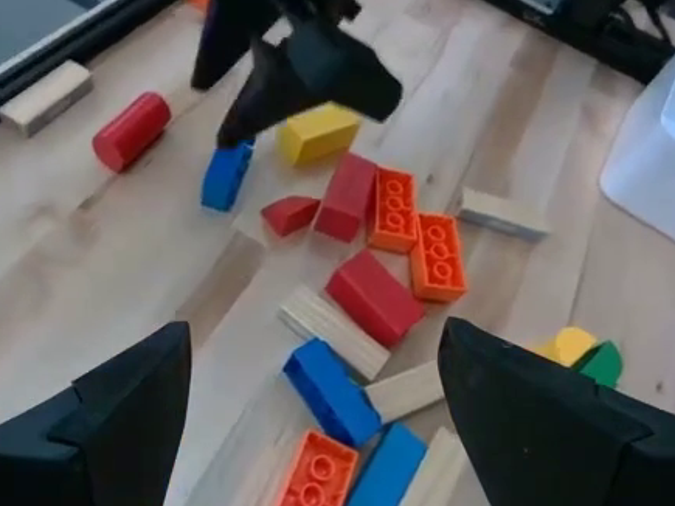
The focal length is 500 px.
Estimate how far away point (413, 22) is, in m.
0.561
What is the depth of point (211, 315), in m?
0.335
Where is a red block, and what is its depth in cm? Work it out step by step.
Pixel: (374, 298)
Edge pixels: (341, 265), (407, 331)
Apparent size = √((407 − 341)² + (331 − 265)²) = 93 px
Actual size ≈ 6.0 cm
Distance from the camera = focal length × actual size / apparent size = 500 × 6.0 / 93 = 32.3 cm
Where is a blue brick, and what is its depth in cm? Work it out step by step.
Pixel: (332, 395)
Edge pixels: (298, 350), (365, 439)
Apparent size = √((365 − 298)² + (439 − 350)²) = 111 px
Actual size ≈ 6.3 cm
Distance from the camera = focal length × actual size / apparent size = 500 × 6.3 / 111 = 28.4 cm
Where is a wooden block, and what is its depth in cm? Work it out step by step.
Pixel: (30, 112)
Edge pixels: (36, 82), (58, 114)
Apparent size = √((58 − 36)² + (114 − 82)²) = 39 px
Actual size ≈ 3.0 cm
Distance from the camera = focal length × actual size / apparent size = 500 × 3.0 / 39 = 38.5 cm
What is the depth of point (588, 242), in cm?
43.8
